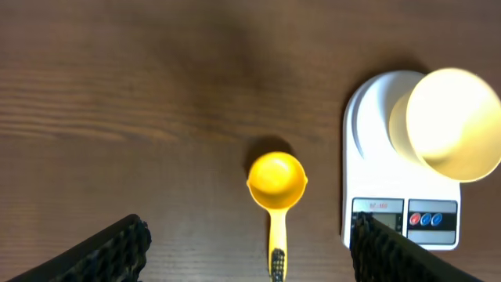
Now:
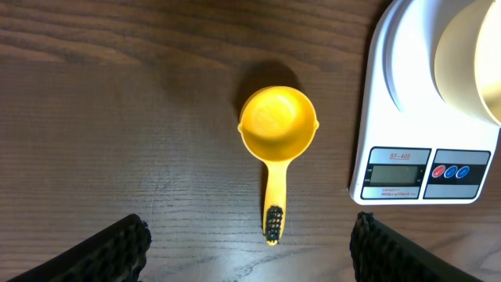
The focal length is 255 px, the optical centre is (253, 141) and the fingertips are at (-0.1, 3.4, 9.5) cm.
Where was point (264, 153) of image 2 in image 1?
[267, 203]
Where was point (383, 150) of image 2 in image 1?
[362, 200]
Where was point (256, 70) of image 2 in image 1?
[260, 143]
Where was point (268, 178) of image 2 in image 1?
[271, 223]
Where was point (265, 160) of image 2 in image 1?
[268, 208]
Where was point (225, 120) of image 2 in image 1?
[237, 179]
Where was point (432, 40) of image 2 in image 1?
[385, 114]
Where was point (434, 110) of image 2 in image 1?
[398, 166]
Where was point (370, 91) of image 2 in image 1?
[346, 153]
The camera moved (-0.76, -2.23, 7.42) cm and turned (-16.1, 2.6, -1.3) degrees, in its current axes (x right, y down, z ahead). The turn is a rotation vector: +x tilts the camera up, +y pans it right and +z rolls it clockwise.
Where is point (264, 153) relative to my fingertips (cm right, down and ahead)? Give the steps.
Match in image 1: (267, 203)
Lens distortion: small
Without the rotation = (267, 203) rotated by (16.1, -2.6, 1.3) degrees = (255, 130)
Disparity in y = 130 - 153 = -23 px
Pixels from centre = 130 - 141 = -11 px
Depth = (focal length * move down - pixels from centre * move ahead) / disparity = (255 * (-2.23) - (-11) * 7.42) / (-23) = (-568.65 - (-81.62)) / (-23) = -487.03 / (-23) = 21.2 cm
Right of the camera = (x - centre x) * depth / focal length = (264 - 253) * 21.2 / 255 = 0.9 cm
Down from the camera = (y - centre y) * depth / focal length = (153 - 141) * 21.2 / 255 = 1.0 cm
From the fingertips = (right, down, depth) - fingertips = (0.9, 1.0, 21.2) - (-0.1, 3.4, 9.5) = (1.0, -2.4, 11.7) cm
Between the fingers? no
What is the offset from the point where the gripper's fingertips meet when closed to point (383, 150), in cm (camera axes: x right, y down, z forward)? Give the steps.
Match in image 1: (362, 200)
Lens distortion: small
Without the rotation = (362, 200) rotated by (16.1, -2.6, 1.3) degrees = (345, 129)
Disparity in x = 345 - 383 = -38 px
Pixels from centre = 345 - 253 = 92 px
Depth = (focal length * move right - pixels from centre * move ahead) / disparity = (255 * (-0.76) - 92 * 7.42) / (-38) = (-193.8 - 682.64) / (-38) = -876.44 / (-38) = 23.1 cm
Right of the camera = (x - centre x) * depth / focal length = (383 - 253) * 23.1 / 255 = 11.8 cm
Down from the camera = (y - centre y) * depth / focal length = (150 - 141) * 23.1 / 255 = 0.8 cm
From the fingertips = (right, down, depth) - fingertips = (11.8, 0.8, 23.1) - (-0.1, 3.4, 9.5) = (11.9, -2.6, 13.6) cm
Between the fingers? no
